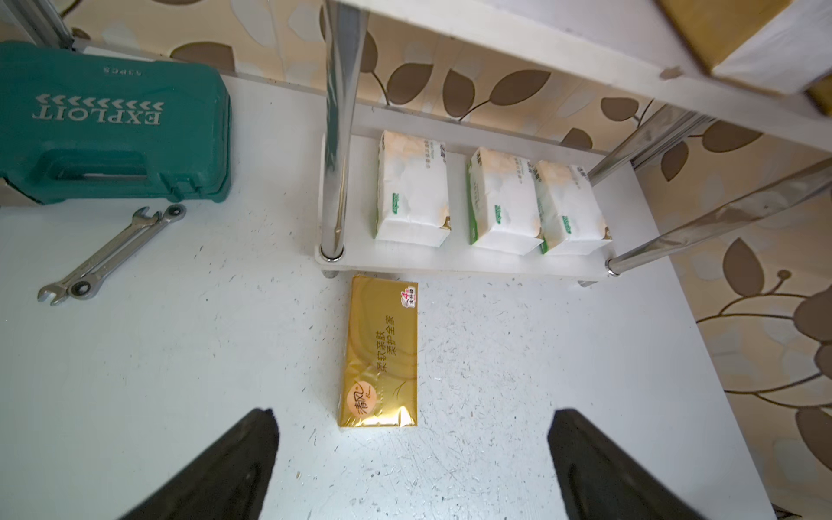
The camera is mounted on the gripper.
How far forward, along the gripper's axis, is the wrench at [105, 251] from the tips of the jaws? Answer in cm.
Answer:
24.6 centimeters.
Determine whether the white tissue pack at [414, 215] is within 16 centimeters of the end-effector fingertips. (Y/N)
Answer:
N.
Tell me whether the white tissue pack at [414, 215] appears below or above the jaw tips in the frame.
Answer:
Above.
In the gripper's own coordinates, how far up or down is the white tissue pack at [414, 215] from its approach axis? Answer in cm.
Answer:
2.4 centimeters down.
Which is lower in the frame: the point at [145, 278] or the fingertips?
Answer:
The fingertips.
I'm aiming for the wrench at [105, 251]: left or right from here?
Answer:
Left.
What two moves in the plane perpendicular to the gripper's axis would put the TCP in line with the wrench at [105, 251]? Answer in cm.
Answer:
36.4 centimeters left / 5.9 centimeters down.
